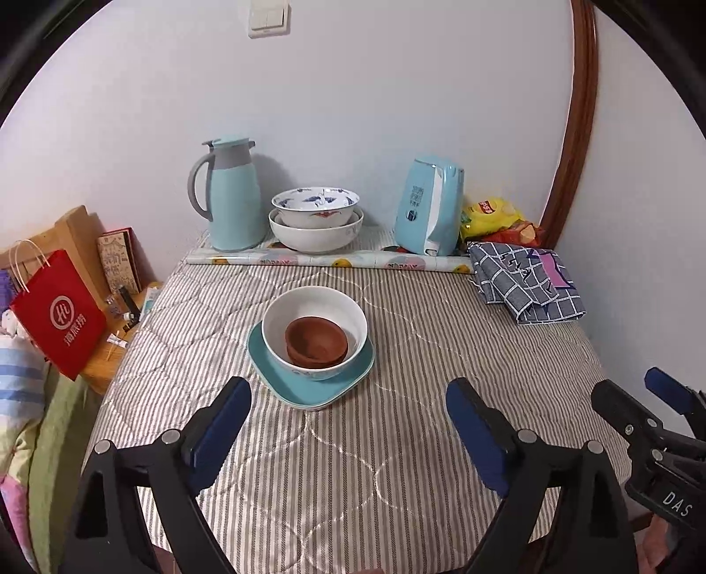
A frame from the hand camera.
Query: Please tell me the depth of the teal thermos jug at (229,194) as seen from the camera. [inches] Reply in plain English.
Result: Roughly 18.4 inches from the viewpoint.
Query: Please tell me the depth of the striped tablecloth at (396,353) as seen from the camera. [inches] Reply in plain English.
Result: Roughly 15.1 inches from the viewpoint.
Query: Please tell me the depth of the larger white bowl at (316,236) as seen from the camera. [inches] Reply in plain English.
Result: Roughly 18.7 inches from the viewpoint.
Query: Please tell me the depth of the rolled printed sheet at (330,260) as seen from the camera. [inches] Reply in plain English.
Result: Roughly 20.1 inches from the viewpoint.
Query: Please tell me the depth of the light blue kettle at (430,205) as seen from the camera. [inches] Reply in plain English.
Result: Roughly 19.4 inches from the viewpoint.
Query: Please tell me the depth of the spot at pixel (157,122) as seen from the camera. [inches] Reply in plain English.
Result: Roughly 17.0 inches from the viewpoint.
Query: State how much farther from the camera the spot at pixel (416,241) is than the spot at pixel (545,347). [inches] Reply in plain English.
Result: The spot at pixel (416,241) sits 5.6 inches further back.
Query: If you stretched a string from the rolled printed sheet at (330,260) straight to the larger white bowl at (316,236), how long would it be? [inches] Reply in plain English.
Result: Estimated: 2.3 inches.
